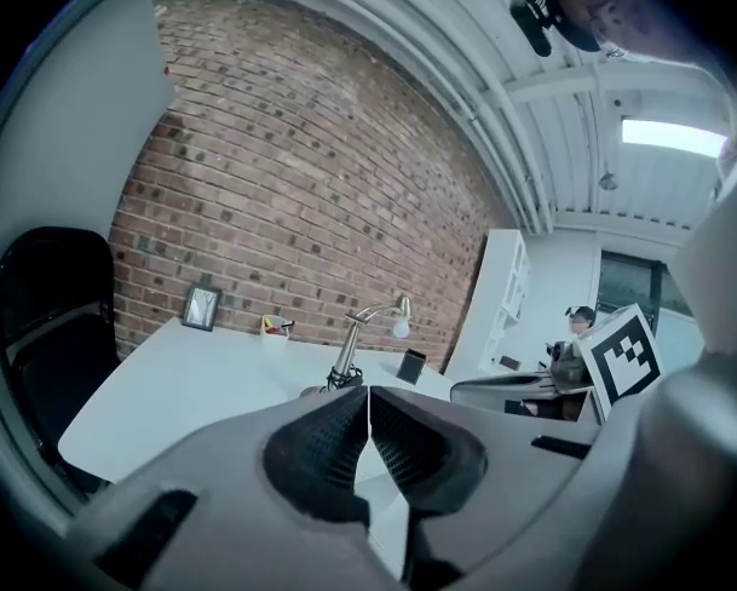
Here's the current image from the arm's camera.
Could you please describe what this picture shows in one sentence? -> A wide-angle view past a robot gripper shows a white table with a lamp, a framed picture and a cup of pens against a brick wall, with a black chair on the left and a person in the background on the right.
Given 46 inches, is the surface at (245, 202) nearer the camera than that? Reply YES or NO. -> YES
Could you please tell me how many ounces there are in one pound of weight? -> 16 ounces
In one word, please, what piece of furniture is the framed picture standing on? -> Table
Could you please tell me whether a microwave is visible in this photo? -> No, there isn't one.
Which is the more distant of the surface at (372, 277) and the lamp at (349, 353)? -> surface at (372, 277)
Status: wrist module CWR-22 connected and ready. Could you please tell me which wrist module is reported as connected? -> CWR-22
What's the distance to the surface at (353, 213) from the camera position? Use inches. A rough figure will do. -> 31
